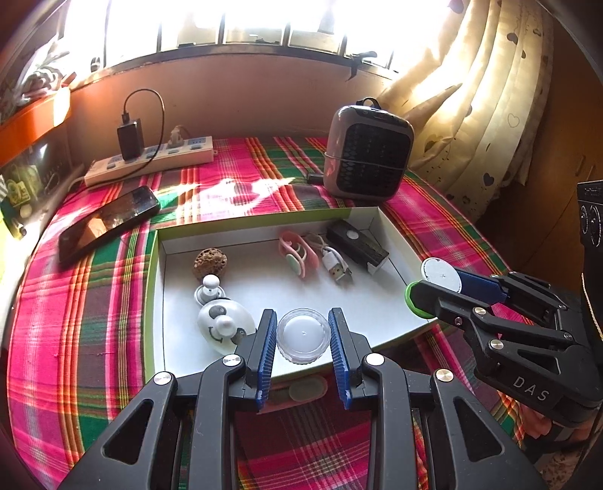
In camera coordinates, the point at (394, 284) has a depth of 23 centimetres.
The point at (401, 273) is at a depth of 23 centimetres.
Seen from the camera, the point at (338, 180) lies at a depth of 29 centimetres.
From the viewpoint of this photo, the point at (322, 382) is 14 centimetres away.
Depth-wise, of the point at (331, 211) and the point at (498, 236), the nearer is the point at (331, 211).
